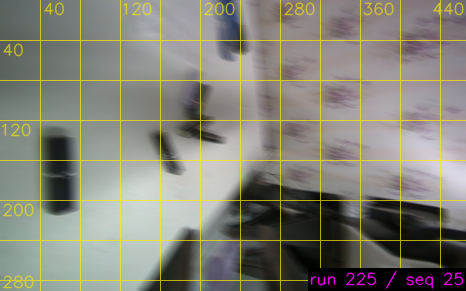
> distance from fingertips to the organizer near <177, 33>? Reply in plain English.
I estimate 13.8 inches.
